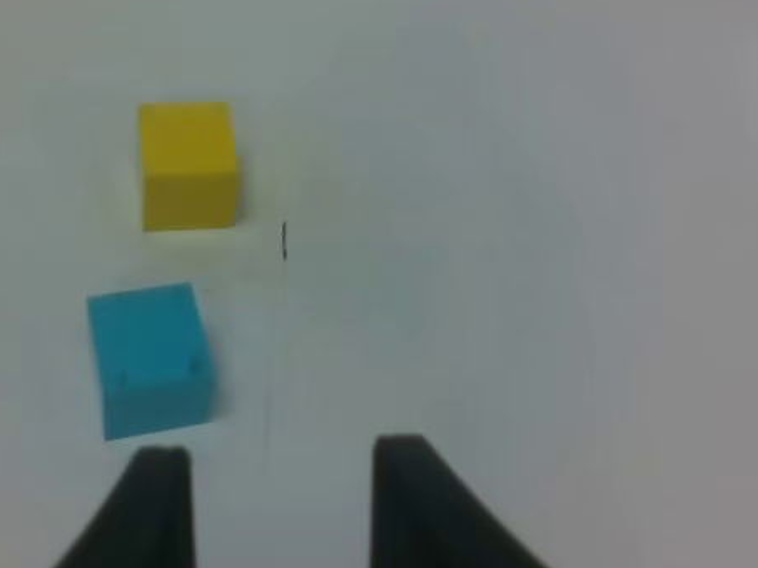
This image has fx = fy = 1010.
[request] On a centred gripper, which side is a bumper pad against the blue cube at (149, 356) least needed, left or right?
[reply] right
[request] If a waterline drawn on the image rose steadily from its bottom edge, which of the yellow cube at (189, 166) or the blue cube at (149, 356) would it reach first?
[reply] the blue cube
